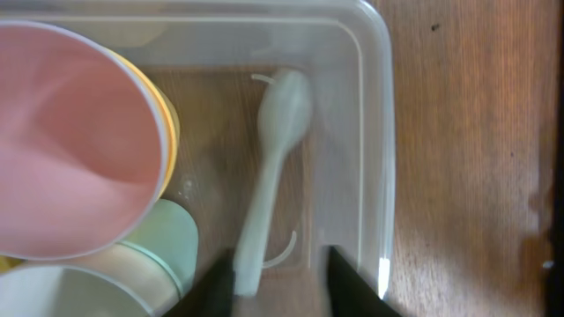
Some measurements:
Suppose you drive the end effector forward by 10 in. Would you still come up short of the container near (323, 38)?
no
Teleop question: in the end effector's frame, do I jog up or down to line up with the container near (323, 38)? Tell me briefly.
It's up.
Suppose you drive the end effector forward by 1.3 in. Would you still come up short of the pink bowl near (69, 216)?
no
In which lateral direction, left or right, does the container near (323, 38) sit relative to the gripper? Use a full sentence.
To center on the container near (323, 38), the arm must translate right.
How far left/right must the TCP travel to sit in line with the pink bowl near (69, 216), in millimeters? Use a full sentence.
The lateral shift required before the jaws line up with the pink bowl near (69, 216) is 78 mm left.
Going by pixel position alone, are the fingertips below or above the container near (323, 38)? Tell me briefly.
The fingertips appear below the container near (323, 38) in the image.
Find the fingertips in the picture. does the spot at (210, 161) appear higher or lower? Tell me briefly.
In the picture, the spot at (210, 161) appears higher than the fingertips.
